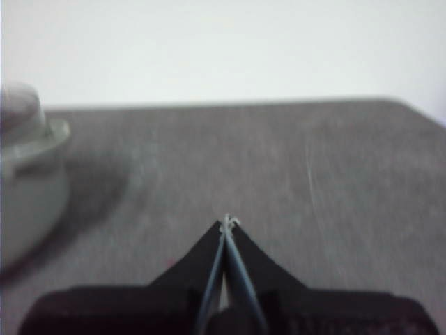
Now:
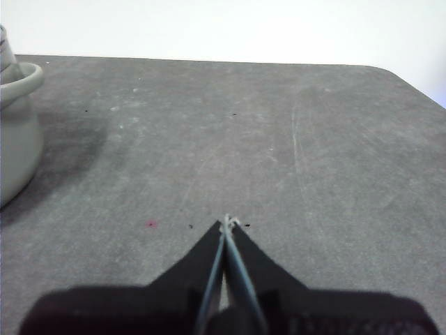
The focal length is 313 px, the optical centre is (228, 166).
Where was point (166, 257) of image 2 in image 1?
hidden
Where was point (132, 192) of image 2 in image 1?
[152, 232]
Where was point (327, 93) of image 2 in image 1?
[339, 126]
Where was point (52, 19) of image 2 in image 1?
[79, 76]
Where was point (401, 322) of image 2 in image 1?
on the gripper
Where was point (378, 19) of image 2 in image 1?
[383, 52]
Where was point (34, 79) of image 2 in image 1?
[63, 136]
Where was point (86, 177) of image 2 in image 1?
[109, 220]
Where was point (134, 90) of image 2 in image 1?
[154, 135]
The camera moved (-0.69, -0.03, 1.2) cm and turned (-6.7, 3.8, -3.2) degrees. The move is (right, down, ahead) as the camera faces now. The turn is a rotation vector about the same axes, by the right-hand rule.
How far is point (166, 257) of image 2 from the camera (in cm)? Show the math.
In image 1: hidden, so can't triangulate
Depth by eye ≈ 25.8 cm
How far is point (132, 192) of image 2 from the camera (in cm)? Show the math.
In image 1: (152, 232)
Lens distortion: small
Corrected for the turn = (152, 232) rotated by (6.7, -3.8, 3.2) degrees = (129, 191)
Disparity in x = 129 - 132 = -3 px, too small to triangulate
Depth by eye ≈ 32.5 cm
